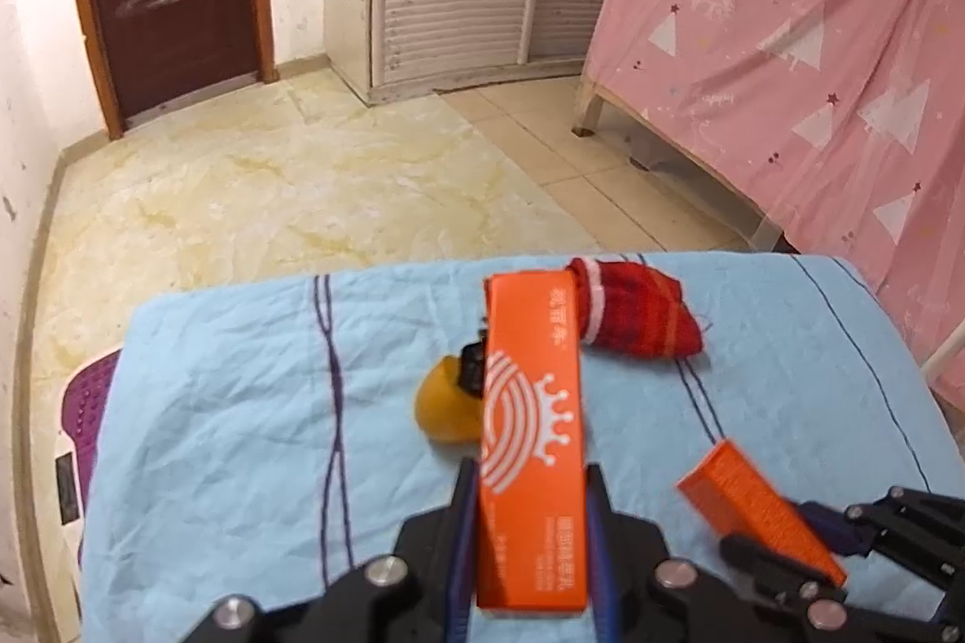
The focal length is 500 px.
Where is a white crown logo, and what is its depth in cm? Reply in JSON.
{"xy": [532, 435], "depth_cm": 11.4}
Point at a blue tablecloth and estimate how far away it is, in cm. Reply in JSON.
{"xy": [237, 435], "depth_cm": 22.0}
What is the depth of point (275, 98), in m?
1.836
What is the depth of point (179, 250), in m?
1.253
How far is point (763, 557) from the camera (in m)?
0.176
